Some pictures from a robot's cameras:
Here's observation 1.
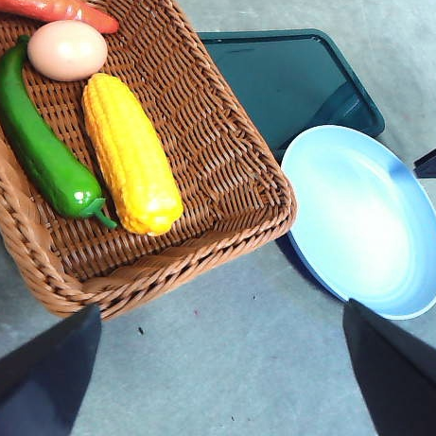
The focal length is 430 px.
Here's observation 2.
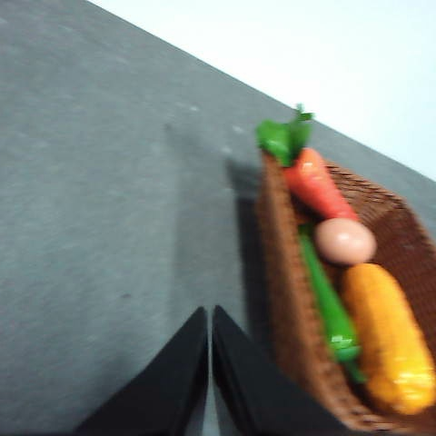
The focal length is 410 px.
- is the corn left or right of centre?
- Right
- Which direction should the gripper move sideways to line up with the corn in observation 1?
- Left
